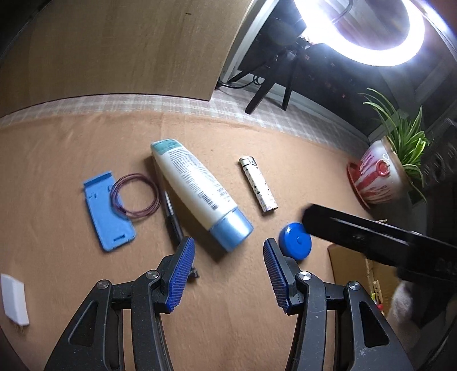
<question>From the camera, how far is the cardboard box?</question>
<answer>19 centimetres.</answer>
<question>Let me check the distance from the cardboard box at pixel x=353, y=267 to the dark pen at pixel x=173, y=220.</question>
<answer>24 centimetres.</answer>
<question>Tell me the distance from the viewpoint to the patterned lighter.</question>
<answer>22 centimetres.</answer>
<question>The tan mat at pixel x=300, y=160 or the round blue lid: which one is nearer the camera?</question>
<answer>The round blue lid.</answer>
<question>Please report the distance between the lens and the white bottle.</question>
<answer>16 centimetres.</answer>
